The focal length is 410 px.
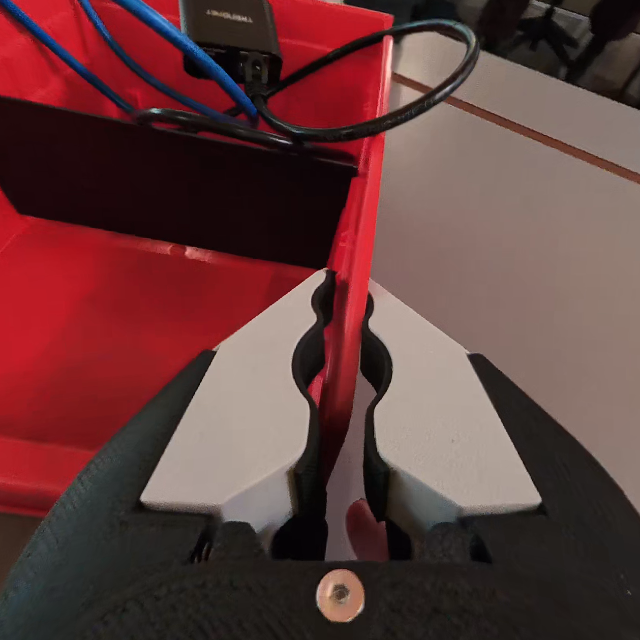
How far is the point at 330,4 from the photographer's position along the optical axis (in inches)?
10.05

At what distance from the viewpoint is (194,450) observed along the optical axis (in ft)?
0.246

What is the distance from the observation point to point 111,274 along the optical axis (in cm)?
24.0

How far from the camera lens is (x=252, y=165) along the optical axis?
19.5 cm

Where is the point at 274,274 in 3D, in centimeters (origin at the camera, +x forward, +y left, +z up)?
(25.1, 2.7, 2.8)

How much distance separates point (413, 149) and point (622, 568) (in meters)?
0.359

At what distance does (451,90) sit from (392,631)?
0.629ft

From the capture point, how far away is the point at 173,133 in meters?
0.189

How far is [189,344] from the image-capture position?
22.0 centimetres

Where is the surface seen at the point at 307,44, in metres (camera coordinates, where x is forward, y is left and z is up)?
(0.272, 0.007, 0.186)

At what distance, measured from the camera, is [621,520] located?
0.060 metres

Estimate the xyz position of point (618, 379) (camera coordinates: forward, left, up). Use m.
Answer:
(0.235, -0.179, -0.035)

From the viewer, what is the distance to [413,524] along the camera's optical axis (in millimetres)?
71

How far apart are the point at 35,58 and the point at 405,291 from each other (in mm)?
258

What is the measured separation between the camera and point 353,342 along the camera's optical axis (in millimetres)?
113

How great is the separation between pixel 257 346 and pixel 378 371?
0.102 feet
